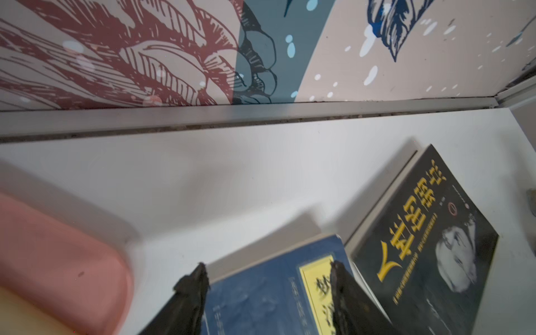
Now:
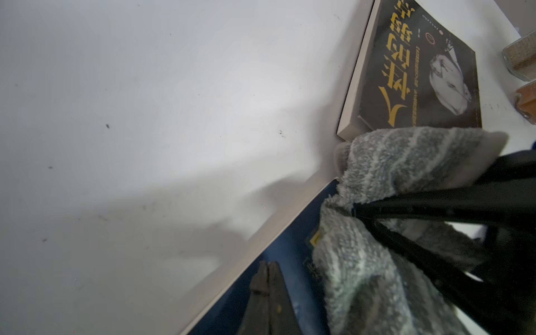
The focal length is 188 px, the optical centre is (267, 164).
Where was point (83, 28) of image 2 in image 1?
[219, 205]
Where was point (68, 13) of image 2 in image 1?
[212, 194]
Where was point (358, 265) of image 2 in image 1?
out of view
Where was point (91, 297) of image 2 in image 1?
out of view
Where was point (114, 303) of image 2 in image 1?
out of view
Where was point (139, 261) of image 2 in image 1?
out of view
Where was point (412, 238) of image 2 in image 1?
out of view
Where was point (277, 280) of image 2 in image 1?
on the gripper
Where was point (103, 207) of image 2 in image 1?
out of view
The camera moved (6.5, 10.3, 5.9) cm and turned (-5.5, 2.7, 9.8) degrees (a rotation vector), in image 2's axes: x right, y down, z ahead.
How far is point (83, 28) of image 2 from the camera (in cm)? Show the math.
Same point in image 1: (219, 205)
Lens distortion: small, but non-square pixels can throw off triangulation
Depth by eye ≈ 11.2 cm
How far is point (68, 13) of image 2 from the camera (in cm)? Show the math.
Same point in image 1: (212, 194)
Lens distortion: small, but non-square pixels can throw off triangulation
Depth by eye ≈ 11.2 cm
